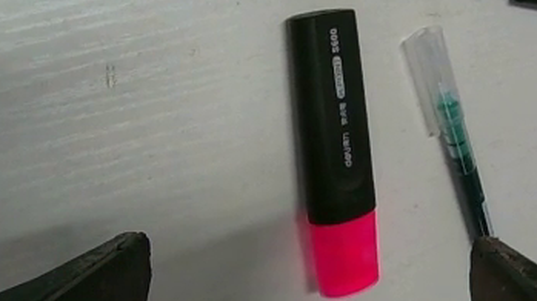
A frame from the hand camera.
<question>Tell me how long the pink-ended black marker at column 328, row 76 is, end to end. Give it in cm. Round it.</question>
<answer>10</answer>
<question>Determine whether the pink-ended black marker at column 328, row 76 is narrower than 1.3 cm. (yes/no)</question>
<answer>no</answer>
